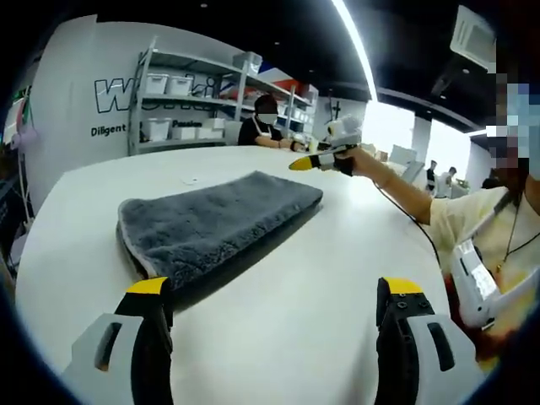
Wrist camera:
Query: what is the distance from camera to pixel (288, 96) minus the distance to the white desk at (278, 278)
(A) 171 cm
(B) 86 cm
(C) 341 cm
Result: C
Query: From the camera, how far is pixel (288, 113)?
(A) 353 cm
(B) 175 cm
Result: A
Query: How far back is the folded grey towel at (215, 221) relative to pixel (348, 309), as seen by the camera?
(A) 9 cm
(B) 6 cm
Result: B
